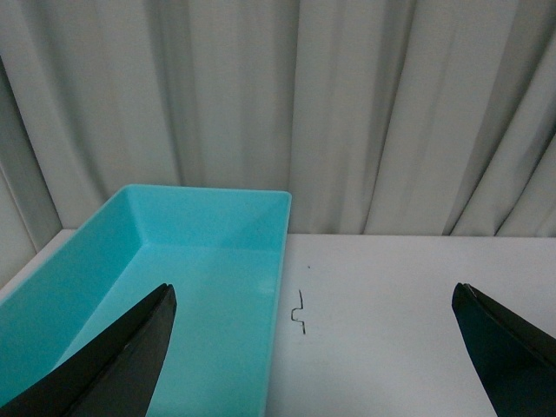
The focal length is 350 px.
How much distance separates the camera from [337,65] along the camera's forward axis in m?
0.409

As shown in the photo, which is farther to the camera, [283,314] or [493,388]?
[283,314]

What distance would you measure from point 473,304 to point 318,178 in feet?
1.374

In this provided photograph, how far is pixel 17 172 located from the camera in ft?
1.569

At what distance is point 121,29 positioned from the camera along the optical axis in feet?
1.289

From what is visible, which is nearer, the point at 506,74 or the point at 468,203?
the point at 506,74

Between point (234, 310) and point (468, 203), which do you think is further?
point (468, 203)

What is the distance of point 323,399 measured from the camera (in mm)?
338

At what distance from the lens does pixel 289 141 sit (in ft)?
1.573

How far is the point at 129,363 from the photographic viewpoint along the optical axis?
0.245ft

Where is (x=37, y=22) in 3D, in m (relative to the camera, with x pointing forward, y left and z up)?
(0.395, 0.275, 0.220)

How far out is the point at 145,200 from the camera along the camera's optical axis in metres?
0.492

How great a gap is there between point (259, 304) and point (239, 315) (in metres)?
0.030

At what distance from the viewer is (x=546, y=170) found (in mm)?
484

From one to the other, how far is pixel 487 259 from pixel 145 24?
56.6 centimetres

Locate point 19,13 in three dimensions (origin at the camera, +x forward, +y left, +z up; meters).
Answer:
(0.383, 0.286, 0.222)

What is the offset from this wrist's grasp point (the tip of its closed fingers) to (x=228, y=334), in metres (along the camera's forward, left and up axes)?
(0.294, 0.065, -0.117)

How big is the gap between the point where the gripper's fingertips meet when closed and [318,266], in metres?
0.412

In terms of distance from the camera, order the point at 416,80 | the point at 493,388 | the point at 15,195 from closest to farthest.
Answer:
the point at 493,388
the point at 416,80
the point at 15,195

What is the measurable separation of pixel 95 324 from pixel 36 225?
8.64 inches

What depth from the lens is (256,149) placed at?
0.486m

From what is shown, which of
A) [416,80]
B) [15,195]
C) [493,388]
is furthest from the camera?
[15,195]

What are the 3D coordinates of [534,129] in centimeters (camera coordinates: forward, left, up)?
(44.7, -33.5, 11.0)

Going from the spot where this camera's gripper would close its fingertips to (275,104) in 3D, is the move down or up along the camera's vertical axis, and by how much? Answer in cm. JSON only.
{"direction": "up", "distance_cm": 16.2}

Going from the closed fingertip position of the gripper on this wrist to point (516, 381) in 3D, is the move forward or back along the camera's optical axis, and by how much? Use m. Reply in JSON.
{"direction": "back", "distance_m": 0.024}

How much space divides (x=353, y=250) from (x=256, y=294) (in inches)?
6.97

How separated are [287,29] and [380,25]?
0.346 feet
